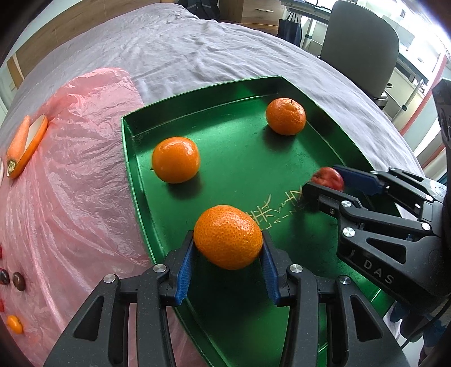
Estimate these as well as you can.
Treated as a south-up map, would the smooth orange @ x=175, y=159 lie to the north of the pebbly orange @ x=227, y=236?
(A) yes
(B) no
(B) no
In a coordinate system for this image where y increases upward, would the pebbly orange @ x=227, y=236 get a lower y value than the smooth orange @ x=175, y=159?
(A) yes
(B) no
(A) yes
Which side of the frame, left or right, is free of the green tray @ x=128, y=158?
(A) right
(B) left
(A) right
